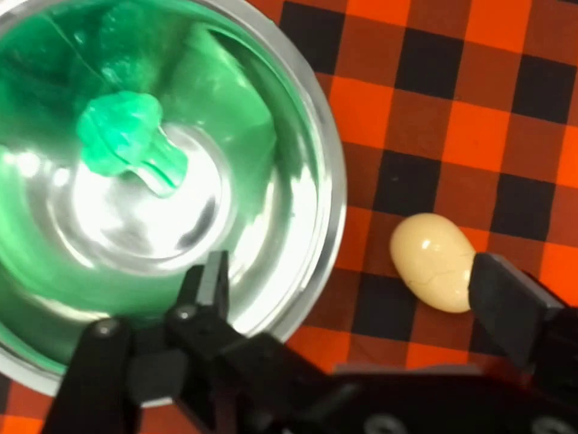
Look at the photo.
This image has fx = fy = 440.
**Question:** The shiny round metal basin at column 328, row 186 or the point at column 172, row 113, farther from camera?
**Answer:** the point at column 172, row 113

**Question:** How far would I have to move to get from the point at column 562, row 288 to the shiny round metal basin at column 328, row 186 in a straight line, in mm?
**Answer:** approximately 205 millimetres

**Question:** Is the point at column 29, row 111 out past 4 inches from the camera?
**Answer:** yep

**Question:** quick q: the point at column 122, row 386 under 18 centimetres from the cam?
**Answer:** yep

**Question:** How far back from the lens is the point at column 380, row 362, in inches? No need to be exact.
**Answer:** approximately 12 inches

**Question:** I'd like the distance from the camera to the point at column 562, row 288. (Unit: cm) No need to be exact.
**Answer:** approximately 31 centimetres

